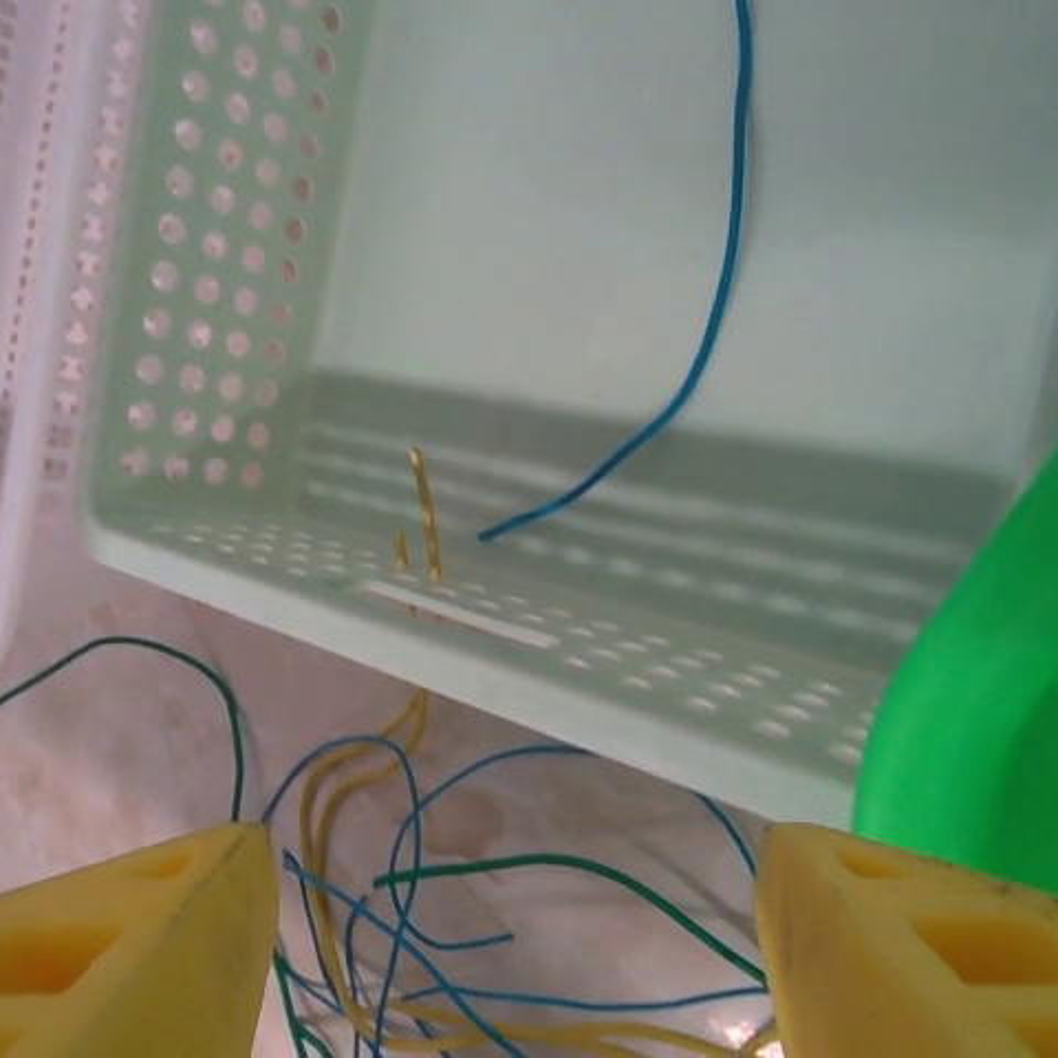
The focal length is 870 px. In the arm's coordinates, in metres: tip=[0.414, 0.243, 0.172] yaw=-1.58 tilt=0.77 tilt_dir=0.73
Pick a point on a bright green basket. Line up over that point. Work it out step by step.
Bright green basket: pixel (1043, 754)
Spot straight below the gripper: (741, 766)
Error right in the image ≈ 0.047 m
Error up in the image ≈ 0.003 m
Image right, in the arm's axes = (cos(yaw), sin(yaw)) = (cos(-1.58), sin(-1.58)) = (-0.009, -1.000)
Image up, in the arm's axes = (-sin(yaw), cos(yaw)) = (1.000, -0.009)
Move = error right × image right + error up × image up = 0.047 × (-0.009, -1.000) + 0.003 × (1.000, -0.009) = (0.003, -0.047) m
New position = tip + move = (0.414, 0.243) + (0.003, -0.047) = (0.417, 0.196) m
Length of the move = √(0.003² + (-0.047)²) = 0.047 m
Lined up already (within 0.02 m)? 0.047 ≥ 0.02, so no
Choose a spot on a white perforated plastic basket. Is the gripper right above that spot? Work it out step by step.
White perforated plastic basket: pixel (419, 221)
Spot straight below the gripper: (741, 766)
Error right in the image ≈ -0.133 m
Error up in the image ≈ 0.163 m
Image right, in the arm's axes = (cos(yaw), sin(yaw)) = (cos(-1.58), sin(-1.58)) = (-0.009, -1.000)
Image up, in the arm's axes = (-sin(yaw), cos(yaw)) = (1.000, -0.009)
Move = error right × image right + error up × image up = -0.133 × (-0.009, -1.000) + 0.163 × (1.000, -0.009) = (0.164, 0.132) m
New position = tip + move = (0.414, 0.243) + (0.164, 0.132) = (0.578, 0.375) m
Length of the move = √(0.164² + 0.132²) = 0.211 m
Lined up (within 0.02 m)? 0.211 ≥ 0.02, so no
